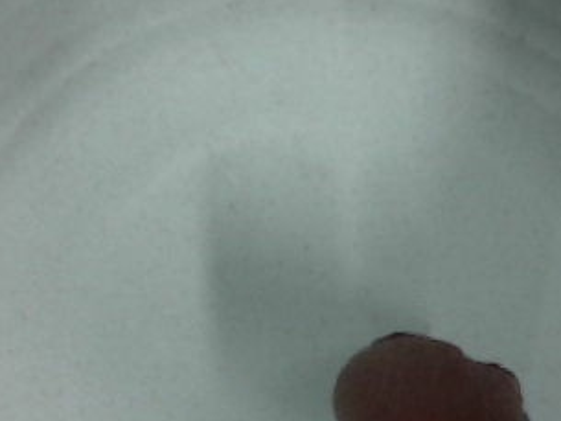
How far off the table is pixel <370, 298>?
0.0 cm
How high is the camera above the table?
15.5 cm
